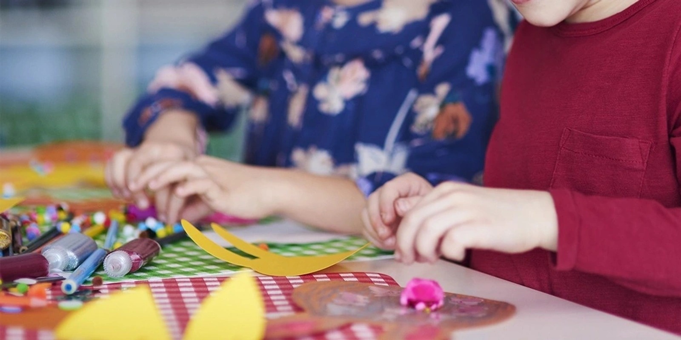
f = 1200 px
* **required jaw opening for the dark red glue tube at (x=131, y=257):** 0.8 inches
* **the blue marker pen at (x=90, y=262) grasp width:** 0.4 inches
